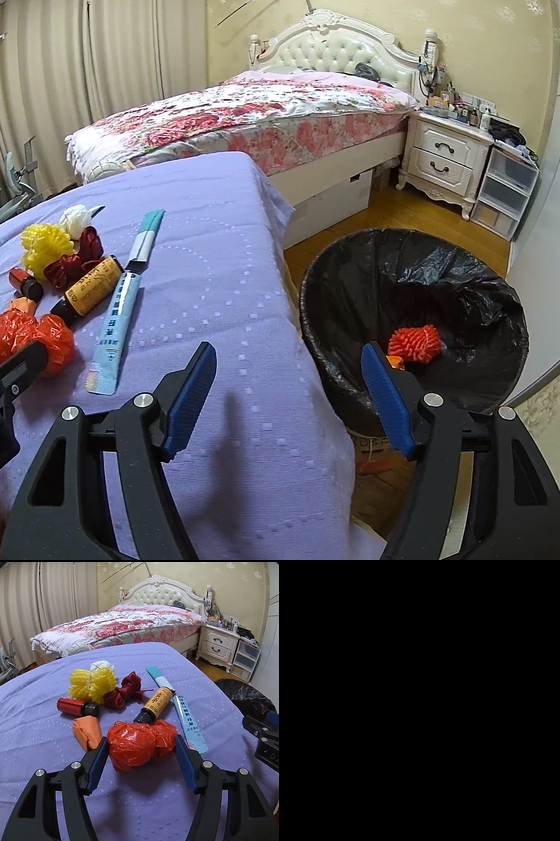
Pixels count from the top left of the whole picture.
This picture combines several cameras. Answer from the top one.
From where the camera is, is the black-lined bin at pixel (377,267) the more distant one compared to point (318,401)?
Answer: yes
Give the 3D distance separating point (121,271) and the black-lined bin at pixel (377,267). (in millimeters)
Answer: 301 millimeters
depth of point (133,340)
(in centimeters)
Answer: 15.1 centimeters
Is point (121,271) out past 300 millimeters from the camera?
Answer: no
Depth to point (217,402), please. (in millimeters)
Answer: 123 millimeters
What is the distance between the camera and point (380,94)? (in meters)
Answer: 1.088 meters
